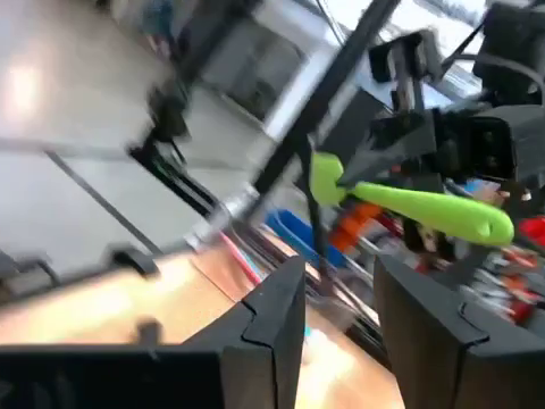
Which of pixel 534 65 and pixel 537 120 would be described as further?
pixel 534 65

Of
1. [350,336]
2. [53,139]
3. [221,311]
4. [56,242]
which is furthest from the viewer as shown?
[53,139]

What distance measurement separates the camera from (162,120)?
72.3 cm

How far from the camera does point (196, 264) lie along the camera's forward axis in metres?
0.557

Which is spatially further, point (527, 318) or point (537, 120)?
point (527, 318)

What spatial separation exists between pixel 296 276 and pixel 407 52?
0.239 metres

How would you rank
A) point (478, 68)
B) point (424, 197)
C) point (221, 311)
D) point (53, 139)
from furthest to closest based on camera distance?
point (53, 139) > point (221, 311) > point (478, 68) > point (424, 197)

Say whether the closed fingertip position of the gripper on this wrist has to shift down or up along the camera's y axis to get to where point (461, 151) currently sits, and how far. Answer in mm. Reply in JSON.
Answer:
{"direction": "up", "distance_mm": 60}

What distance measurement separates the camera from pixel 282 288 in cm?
8.0

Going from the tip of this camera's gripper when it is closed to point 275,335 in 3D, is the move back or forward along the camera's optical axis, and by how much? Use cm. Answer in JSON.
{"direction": "back", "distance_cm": 4.8}

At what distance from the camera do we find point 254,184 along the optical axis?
26.33 inches

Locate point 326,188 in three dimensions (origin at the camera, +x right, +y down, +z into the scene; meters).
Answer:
(0.039, -0.012, 0.261)

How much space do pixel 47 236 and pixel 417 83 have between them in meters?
1.877

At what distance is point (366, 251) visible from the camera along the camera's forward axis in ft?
7.465

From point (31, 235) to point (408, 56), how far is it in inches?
73.42

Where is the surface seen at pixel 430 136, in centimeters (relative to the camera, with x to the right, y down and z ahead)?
(11.5, -4.9, 25.6)

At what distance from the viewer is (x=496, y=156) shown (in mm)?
245

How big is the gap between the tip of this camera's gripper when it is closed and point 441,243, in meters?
0.217

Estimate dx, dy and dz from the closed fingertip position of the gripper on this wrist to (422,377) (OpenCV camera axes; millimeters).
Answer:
(10, 15, -39)

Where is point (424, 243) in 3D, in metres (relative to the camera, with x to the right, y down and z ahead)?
(0.131, 0.034, 0.303)

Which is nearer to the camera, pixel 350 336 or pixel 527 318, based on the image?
pixel 350 336

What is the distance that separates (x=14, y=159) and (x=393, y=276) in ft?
8.358

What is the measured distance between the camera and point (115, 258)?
46.8 centimetres

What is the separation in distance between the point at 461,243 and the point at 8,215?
1975mm

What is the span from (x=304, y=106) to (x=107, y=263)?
38.4 cm

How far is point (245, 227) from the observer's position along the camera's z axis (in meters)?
0.680

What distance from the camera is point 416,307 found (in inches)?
2.81
